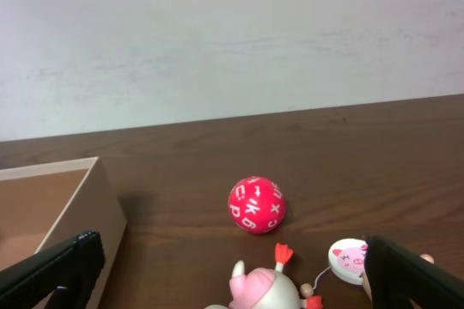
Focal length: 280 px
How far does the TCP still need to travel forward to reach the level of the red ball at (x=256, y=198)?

Looks like 16.8 centimeters.

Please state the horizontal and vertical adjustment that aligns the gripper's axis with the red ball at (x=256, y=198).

Go 2.6 centimeters right and 8.9 centimeters down.

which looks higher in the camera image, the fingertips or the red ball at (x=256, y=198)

In the camera image, the red ball at (x=256, y=198) appears higher than the fingertips.

